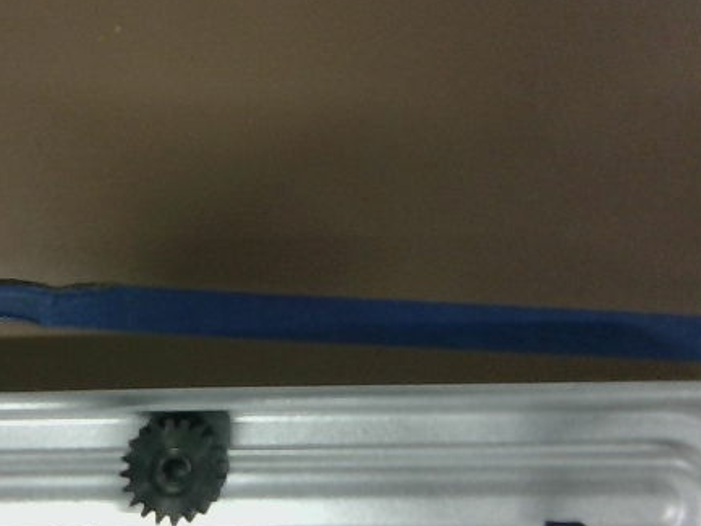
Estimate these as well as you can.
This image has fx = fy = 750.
Not the length, the width: how wide is the small black toothed bearing gear?
(a) 3.2 centimeters (b) 7.6 centimeters (c) 2.0 centimeters (d) 4.9 centimeters
Answer: c
I'd like the distance from the camera to the small black toothed bearing gear.
(a) 15.7 centimeters (b) 27.0 centimeters
Answer: a
